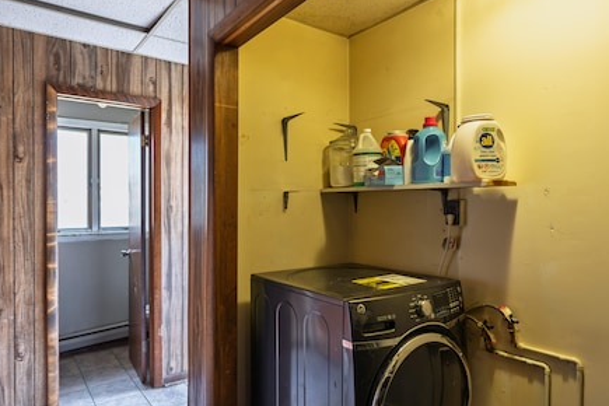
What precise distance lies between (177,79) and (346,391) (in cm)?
253

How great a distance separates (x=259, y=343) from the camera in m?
1.79

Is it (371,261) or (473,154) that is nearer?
(473,154)

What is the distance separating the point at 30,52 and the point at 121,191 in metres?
1.80

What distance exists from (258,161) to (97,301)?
2.63 metres

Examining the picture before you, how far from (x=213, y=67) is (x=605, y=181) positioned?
1571 millimetres

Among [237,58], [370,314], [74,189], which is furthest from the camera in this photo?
[74,189]

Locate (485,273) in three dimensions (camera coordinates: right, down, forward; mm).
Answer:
(791, 315, 1749)

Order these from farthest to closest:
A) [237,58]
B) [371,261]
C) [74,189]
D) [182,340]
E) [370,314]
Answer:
[74,189]
[182,340]
[371,261]
[237,58]
[370,314]

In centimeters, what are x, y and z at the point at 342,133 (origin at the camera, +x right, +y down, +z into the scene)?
(22, -41, 233)

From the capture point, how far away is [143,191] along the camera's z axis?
2917mm

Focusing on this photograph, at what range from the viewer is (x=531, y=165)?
1631mm

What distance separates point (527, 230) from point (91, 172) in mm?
3733

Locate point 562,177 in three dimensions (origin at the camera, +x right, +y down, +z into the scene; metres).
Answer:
(0.98, -0.10, 1.54)

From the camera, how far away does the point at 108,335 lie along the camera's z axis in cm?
364

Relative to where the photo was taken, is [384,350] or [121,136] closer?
[384,350]

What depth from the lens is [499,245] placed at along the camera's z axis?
5.62 ft

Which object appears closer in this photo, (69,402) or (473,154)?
(473,154)

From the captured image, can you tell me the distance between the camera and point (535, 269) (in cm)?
160

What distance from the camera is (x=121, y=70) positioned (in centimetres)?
268

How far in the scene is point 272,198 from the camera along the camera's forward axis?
2.04 m

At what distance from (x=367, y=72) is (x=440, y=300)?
53.3 inches

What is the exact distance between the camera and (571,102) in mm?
1519
